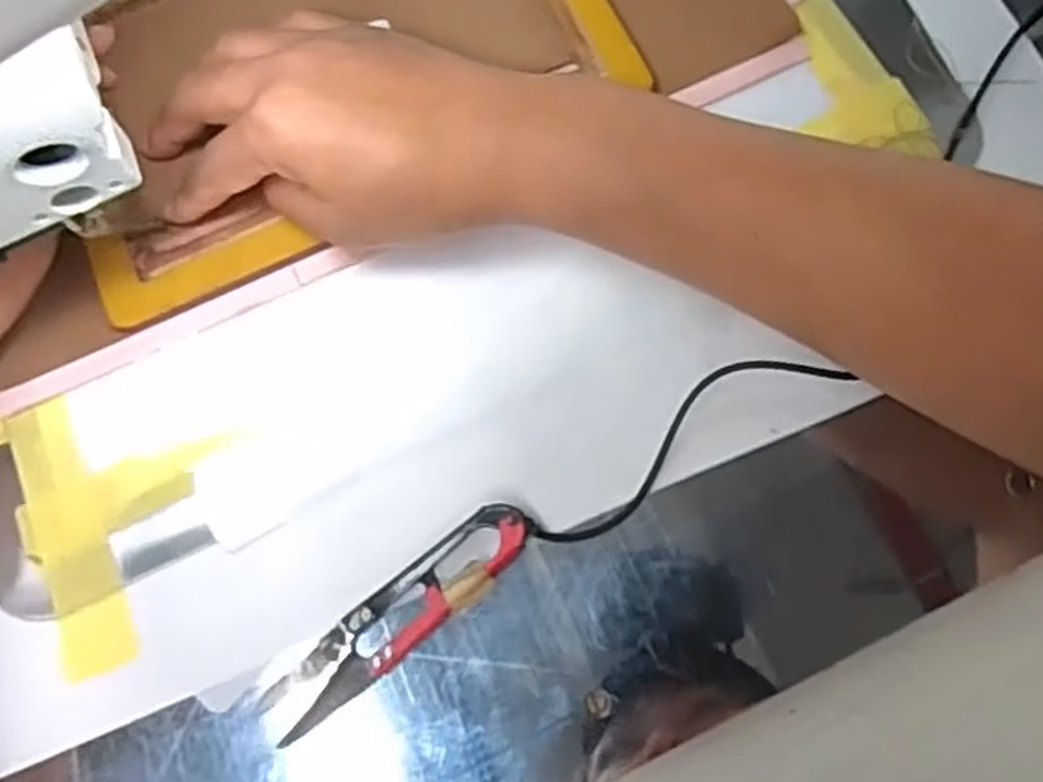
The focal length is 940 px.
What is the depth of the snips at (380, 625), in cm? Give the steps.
Opposite edges: (266, 730), (524, 514)
Actual size: about 11.2 cm
Size in the image = sqrt((524 - 266)^2 + (730 - 514)^2) = 336 px
Distance from the camera = focal length * actual size / size in the image = 940 * 11.2 / 336 = 31.3 cm
